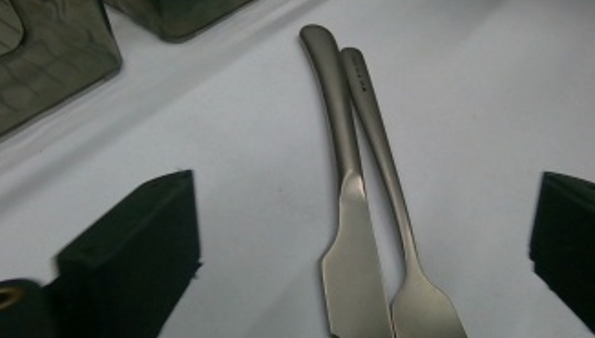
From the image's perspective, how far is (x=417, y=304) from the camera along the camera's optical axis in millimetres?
131

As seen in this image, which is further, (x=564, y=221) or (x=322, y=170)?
(x=322, y=170)

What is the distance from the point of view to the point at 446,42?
0.742 feet

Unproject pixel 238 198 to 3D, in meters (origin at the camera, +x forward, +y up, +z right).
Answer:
(0.155, -0.011, -0.022)

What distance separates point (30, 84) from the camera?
0.535 feet

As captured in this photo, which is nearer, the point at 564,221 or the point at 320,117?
the point at 564,221

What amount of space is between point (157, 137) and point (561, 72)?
221 millimetres

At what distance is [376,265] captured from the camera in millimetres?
138

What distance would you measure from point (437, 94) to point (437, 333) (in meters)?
0.120

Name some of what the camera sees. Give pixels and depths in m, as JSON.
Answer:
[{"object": "steel knife", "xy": [354, 254], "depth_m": 0.140}, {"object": "steel fork", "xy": [427, 309], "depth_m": 0.130}]

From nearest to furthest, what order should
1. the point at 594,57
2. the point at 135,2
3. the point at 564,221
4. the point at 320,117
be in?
the point at 564,221, the point at 320,117, the point at 135,2, the point at 594,57

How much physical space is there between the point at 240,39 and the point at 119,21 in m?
0.066

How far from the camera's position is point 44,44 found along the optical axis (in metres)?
0.158

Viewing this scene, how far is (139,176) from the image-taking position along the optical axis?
0.159 meters

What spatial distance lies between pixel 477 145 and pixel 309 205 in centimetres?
8.6

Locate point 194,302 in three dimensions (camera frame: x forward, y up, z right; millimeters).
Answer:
(130, -43, -33)

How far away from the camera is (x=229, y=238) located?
0.475ft

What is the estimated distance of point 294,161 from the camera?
167mm
